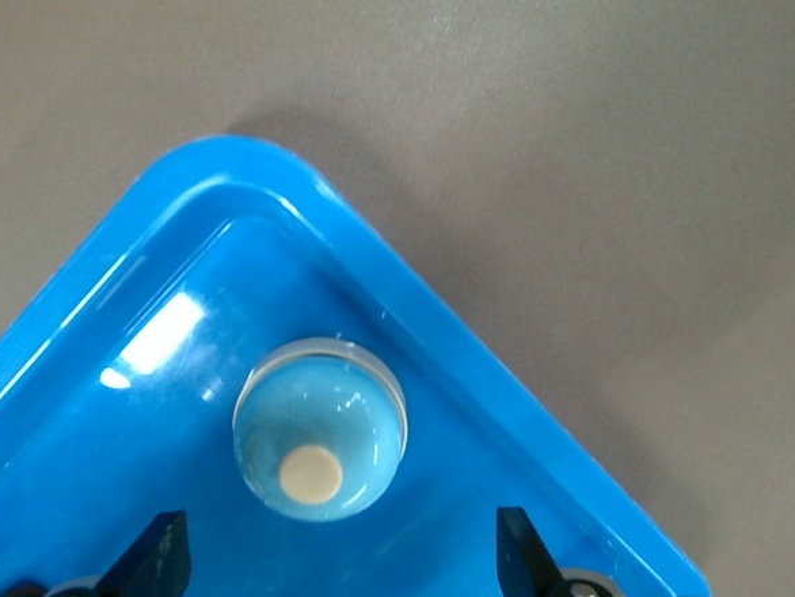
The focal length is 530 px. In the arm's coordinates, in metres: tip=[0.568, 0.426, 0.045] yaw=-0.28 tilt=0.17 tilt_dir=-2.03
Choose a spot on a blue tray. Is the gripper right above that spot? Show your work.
Blue tray: at (61, 461)
Spot straight below the gripper: (343, 503)
Error right in the picture: about -0.115 m
Error up in the picture: about -0.004 m
Picture right, in the arm's axes = (cos(yaw), sin(yaw)) = (cos(-0.28), sin(-0.28)) = (0.961, -0.276)
Picture up, in the arm's axes = (-sin(yaw), cos(yaw)) = (0.276, 0.961)
Move = error right * picture right + error up * picture up = -0.115 * (0.961, -0.276) + (-0.004) * (0.276, 0.961) = (-0.112, 0.028) m
New position = tip + move = (0.568, 0.426) + (-0.112, 0.028) = (0.456, 0.454) m
Length of the move = sqrt((-0.112)^2 + 0.028^2) = 0.115 m
Lined up (within 0.02 m)? 0.115 >= 0.02, so no
